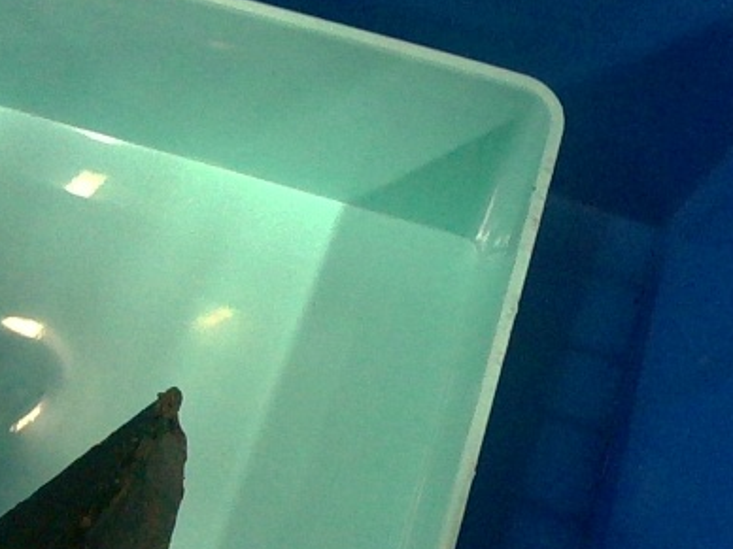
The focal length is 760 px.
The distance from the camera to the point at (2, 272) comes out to 12.1 inches.
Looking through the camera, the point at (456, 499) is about 6.5 inches away.
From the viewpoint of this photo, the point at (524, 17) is 9.3 inches away.
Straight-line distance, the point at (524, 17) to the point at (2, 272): 8.6 inches.
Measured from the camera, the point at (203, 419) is 11.2 inches away.
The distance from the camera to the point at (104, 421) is 11.2 inches.
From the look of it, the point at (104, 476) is 3.4 inches from the camera.
